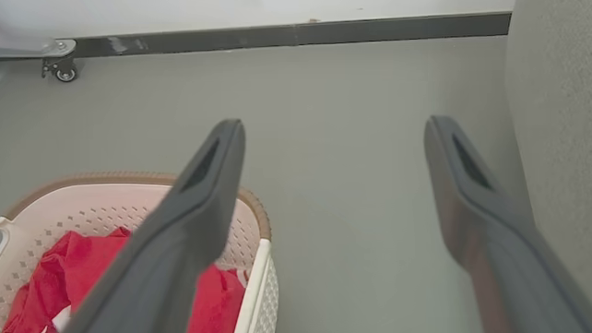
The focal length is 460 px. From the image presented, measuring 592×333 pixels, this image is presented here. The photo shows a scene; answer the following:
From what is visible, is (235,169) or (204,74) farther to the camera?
(204,74)

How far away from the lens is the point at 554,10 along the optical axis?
0.331m

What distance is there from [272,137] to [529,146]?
371 mm

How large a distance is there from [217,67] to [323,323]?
482mm

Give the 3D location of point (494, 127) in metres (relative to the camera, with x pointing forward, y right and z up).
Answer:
(0.611, 0.272, 0.053)

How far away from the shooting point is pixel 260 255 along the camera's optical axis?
372 mm

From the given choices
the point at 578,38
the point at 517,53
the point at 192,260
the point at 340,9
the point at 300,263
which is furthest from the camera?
the point at 340,9

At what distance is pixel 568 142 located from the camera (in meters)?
0.297

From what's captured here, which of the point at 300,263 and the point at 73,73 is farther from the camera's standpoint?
the point at 73,73

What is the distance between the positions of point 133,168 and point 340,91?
33.4cm

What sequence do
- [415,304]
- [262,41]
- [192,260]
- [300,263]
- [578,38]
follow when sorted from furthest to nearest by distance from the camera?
[262,41] > [300,263] > [415,304] > [578,38] > [192,260]

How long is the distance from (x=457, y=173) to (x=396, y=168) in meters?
0.525

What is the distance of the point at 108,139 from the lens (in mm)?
731

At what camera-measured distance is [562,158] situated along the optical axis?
1.007 ft

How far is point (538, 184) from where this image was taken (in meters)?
0.369

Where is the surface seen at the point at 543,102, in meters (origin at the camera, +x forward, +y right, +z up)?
(0.345, 0.194, 0.049)

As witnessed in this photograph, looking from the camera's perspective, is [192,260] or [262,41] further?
[262,41]

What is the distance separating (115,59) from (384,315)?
680 mm

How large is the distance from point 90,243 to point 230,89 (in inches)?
13.65

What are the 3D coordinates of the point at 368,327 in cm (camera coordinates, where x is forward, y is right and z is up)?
(48.6, 7.5, -16.4)

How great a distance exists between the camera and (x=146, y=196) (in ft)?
1.563

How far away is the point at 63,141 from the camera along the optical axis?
0.748m

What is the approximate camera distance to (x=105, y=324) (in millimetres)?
65
